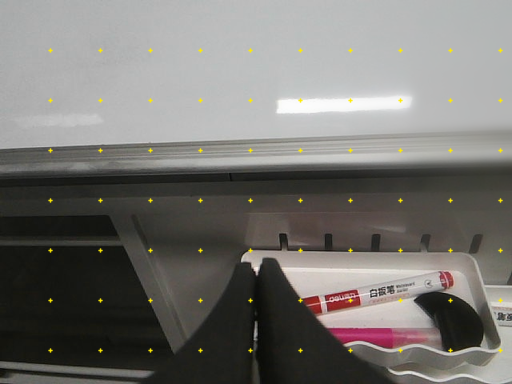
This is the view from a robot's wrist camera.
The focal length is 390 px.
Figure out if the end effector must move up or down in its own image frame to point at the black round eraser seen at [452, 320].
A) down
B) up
A

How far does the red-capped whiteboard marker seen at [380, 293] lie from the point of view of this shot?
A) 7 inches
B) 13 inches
B

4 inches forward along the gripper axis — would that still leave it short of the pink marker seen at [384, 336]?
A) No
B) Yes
B

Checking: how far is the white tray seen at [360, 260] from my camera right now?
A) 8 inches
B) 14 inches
B

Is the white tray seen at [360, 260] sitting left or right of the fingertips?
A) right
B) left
A

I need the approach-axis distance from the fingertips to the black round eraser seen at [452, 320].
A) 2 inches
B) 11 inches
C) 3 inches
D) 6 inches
D

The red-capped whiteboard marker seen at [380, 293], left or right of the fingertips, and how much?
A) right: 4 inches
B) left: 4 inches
A

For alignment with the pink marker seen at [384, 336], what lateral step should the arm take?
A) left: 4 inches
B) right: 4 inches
B

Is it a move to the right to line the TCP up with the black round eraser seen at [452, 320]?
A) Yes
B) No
A

